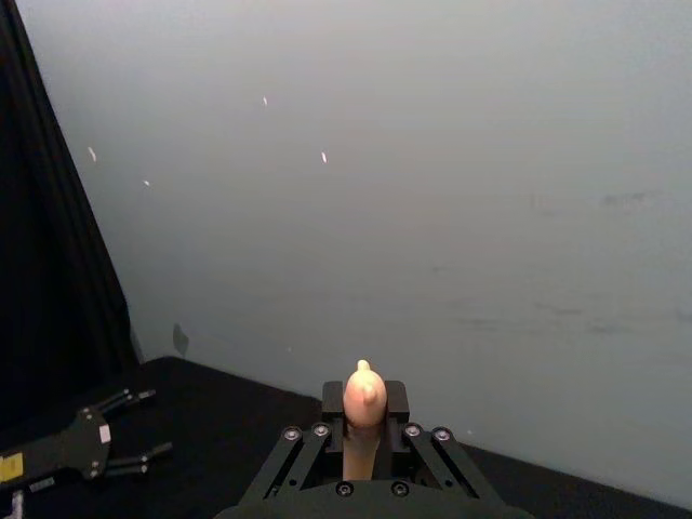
What's the distance from my viewpoint to the spot at pixel (572, 39)? Round it.
13 in

What's the distance to the spot at pixel (447, 447) from the camera position? Round it.
5 in

what depth is the spot at pixel (94, 461) at
Round it.
15 in

Roughly how far is the spot at pixel (447, 447) from the spot at pixel (537, 304) in the actual scene? Round it.
13 in

Range to the spot at pixel (412, 399)? Round it.
21 in

